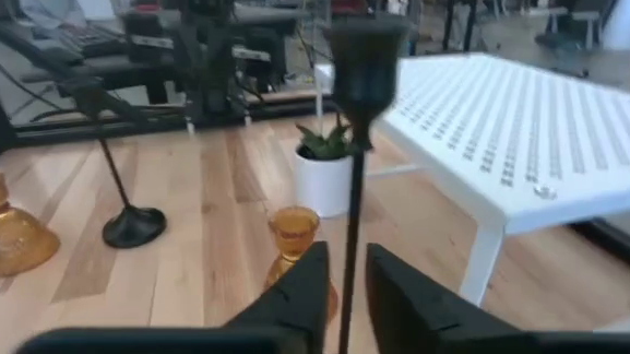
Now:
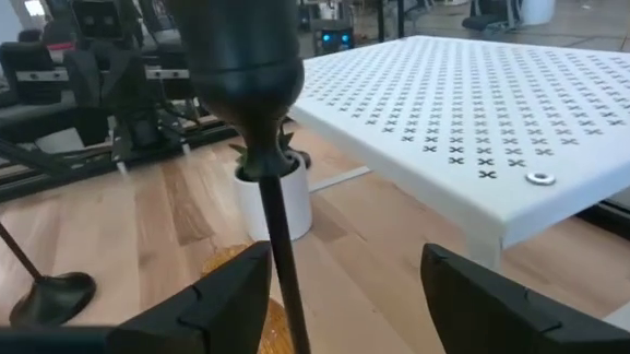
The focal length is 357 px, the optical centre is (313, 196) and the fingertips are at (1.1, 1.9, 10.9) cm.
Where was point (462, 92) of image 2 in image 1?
[506, 116]
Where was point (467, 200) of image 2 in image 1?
[485, 198]
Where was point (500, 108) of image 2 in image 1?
[534, 135]
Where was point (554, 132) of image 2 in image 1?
[570, 161]
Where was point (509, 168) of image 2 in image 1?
[524, 181]
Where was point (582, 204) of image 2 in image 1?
[572, 216]
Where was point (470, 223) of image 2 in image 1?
[484, 215]
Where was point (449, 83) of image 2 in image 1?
[496, 106]
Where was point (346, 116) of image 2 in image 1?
[404, 119]
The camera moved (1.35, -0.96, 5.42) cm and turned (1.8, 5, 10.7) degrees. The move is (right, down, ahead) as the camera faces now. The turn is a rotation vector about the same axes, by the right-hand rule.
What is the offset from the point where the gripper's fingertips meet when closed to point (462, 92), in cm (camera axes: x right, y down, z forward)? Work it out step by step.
Match in image 1: (506, 116)
Lens distortion: small
With the camera's turn undone = (506, 116) rotated by (-1.8, -5, -10.7) degrees = (450, 101)
Disparity in x = 450 - 462 = -12 px
Pixels from centre = 450 - 313 = 137 px
Depth = (focal length * move right - pixels from centre * move ahead) / disparity = (357 * 1.35 - 137 * 5.42) / (-12) = (481.95 - 742.54) / (-12) = -260.59 / (-12) = 21.7 cm
Right of the camera = (x - centre x) * depth / focal length = (462 - 313) * 21.7 / 357 = 9.1 cm
Down from the camera = (y - centre y) * depth / focal length = (92 - 196) * 21.7 / 357 = -6.3 cm
From the fingertips = (right, down, depth) - fingertips = (9.1, -6.3, 21.7) - (1.1, 1.9, 10.9) = (8.0, -8.2, 10.8) cm
Between the fingers? no
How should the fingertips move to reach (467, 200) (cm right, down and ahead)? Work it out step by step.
Match in image 1: (485, 198)
Lens distortion: small
With the camera's turn undone = (485, 198) rotated by (-1.8, -5, -10.7) degrees = (447, 181)
Disparity in x = 447 - 467 = -20 px
Pixels from centre = 447 - 313 = 134 px
Depth = (focal length * move right - pixels from centre * move ahead) / disparity = (357 * 1.35 - 134 * 5.42) / (-20) = (481.95 - 726.28) / (-20) = -244.33 / (-20) = 12.2 cm
Right of the camera = (x - centre x) * depth / focal length = (467 - 313) * 12.2 / 357 = 5.3 cm
Down from the camera = (y - centre y) * depth / focal length = (200 - 196) * 12.2 / 357 = 0.1 cm
From the fingertips = (right, down, depth) - fingertips = (5.3, 0.1, 12.2) - (1.1, 1.9, 10.9) = (4.2, -1.8, 1.3) cm
Between the fingers? no
